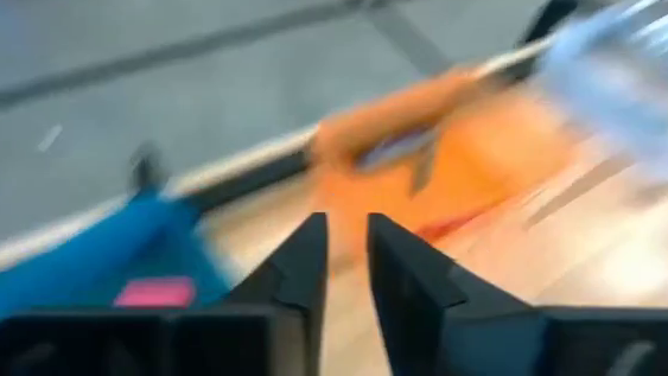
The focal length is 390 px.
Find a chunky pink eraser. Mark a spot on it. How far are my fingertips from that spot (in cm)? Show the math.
Where the fingertips would meet: at (353, 233), depth ≈ 11.0 cm
Chunky pink eraser: at (166, 292), depth ≈ 26.2 cm
Ahead = object depth - fingertip depth = 26.2 - 11.0 = 15.2 cm
Right of the fingertips ≈ -11.4 cm
Down from the fingertips ≈ 6.8 cm
Straight-line distance = √(ahead² + right² + down²) = √(15.2² + (-11.4)² + 6.8²) = 20.2 cm
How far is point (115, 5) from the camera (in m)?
1.859
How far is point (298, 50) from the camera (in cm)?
177.9
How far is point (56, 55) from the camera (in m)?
1.625
